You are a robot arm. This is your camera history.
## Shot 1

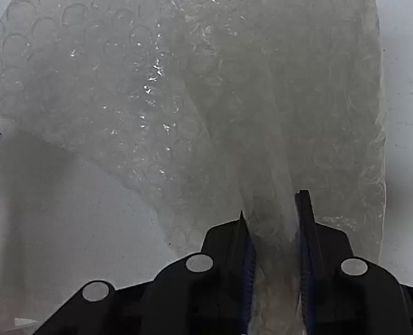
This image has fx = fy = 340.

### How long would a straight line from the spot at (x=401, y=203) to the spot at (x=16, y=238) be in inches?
11.4 inches

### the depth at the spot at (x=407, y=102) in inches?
6.7 inches

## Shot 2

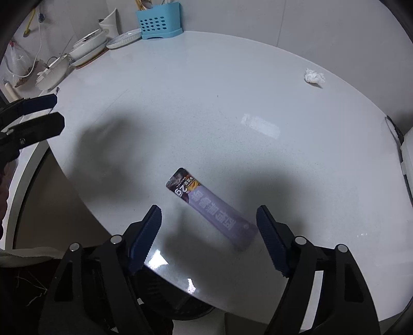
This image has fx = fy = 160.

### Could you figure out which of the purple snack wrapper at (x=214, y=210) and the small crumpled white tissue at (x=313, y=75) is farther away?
the small crumpled white tissue

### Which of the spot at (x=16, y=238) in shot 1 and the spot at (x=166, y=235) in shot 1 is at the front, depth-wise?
the spot at (x=166, y=235) in shot 1

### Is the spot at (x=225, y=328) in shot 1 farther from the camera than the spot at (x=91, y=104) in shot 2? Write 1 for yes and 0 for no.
0

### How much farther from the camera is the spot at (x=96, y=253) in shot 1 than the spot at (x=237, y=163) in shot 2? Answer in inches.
1.7 inches

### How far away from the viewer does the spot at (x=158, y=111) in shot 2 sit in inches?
8.6 inches

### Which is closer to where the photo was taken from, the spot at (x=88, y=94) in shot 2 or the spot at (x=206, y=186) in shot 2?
the spot at (x=206, y=186) in shot 2

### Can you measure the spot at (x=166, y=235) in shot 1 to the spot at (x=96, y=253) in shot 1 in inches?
2.3 inches

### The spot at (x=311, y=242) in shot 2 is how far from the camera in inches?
5.3 inches

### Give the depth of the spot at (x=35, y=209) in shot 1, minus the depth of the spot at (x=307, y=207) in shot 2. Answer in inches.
3.7 inches

